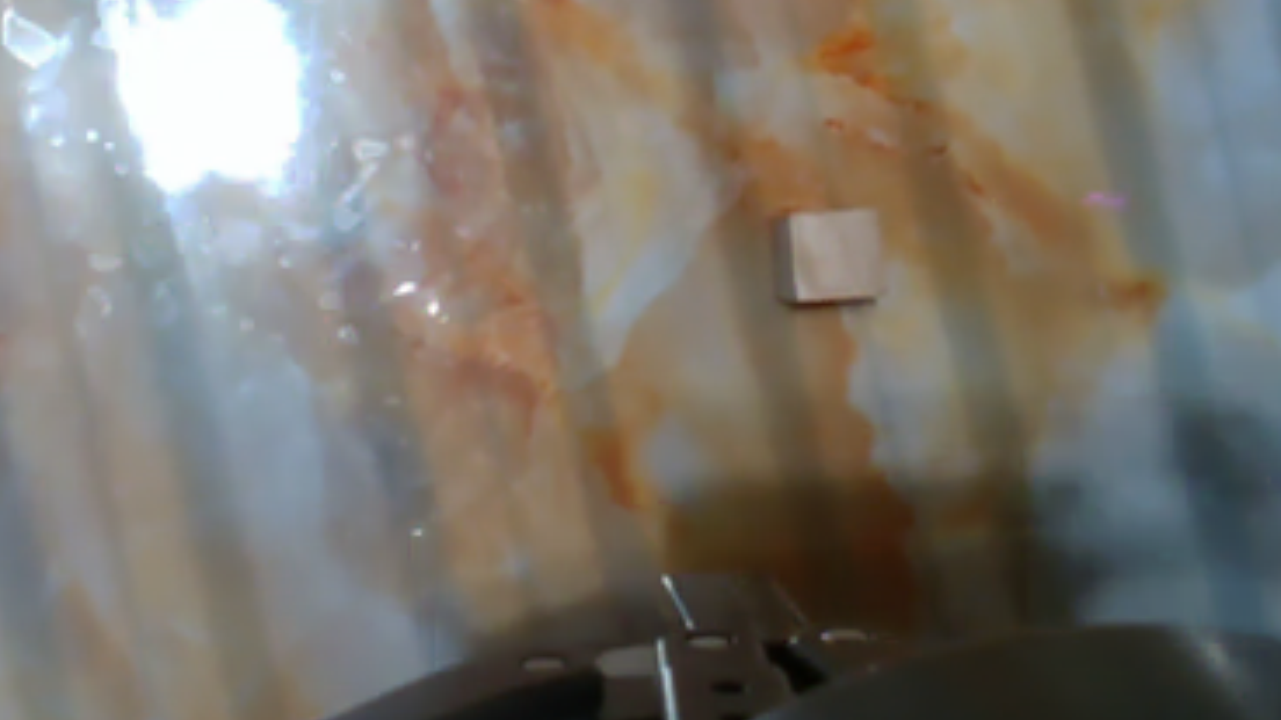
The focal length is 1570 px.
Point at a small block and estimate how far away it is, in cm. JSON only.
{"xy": [826, 241], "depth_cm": 34.6}
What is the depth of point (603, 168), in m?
0.36
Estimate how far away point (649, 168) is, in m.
0.36
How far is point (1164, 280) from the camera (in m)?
0.37
